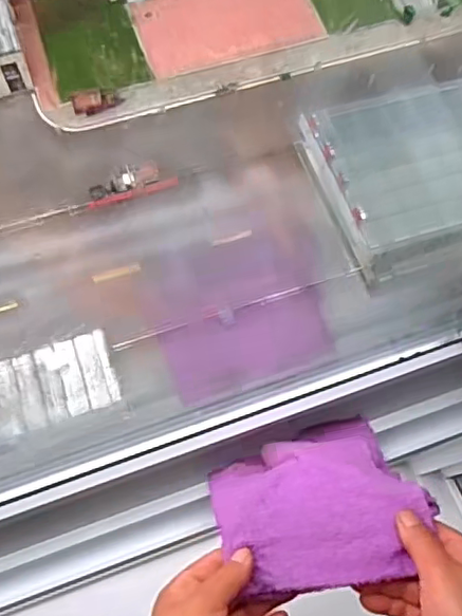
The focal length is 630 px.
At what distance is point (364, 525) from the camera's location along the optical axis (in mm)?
450

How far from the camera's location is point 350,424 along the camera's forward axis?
600 mm

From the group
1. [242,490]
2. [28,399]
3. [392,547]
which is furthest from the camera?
[28,399]

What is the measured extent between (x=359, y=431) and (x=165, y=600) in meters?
0.244

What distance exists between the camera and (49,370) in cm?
84.4

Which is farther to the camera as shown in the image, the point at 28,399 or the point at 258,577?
the point at 28,399

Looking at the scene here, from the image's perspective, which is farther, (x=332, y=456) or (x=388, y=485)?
(x=332, y=456)

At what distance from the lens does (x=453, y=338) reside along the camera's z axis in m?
0.585

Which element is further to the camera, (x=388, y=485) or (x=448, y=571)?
(x=388, y=485)

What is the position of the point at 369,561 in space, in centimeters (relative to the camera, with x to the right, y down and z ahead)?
(9.5, 17.4, 43.7)

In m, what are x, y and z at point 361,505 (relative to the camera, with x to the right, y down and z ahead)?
(0.095, 0.144, 0.463)

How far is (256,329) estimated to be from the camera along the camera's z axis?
3.186 ft

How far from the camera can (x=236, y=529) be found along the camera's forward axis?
0.447 meters

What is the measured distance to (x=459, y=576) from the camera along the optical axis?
15.73 inches

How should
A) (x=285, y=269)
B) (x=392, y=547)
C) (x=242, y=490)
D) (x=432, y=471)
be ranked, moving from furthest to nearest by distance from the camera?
(x=432, y=471), (x=285, y=269), (x=242, y=490), (x=392, y=547)

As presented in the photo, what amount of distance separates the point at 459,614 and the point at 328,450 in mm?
180

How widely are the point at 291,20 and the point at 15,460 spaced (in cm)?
84.7

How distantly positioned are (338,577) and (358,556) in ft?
0.067

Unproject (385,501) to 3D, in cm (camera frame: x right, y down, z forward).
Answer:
(11.4, 14.2, 46.6)

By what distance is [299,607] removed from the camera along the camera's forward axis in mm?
1045

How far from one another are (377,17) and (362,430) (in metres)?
0.488

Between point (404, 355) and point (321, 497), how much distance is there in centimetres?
16.9

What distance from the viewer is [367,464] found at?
0.535 metres
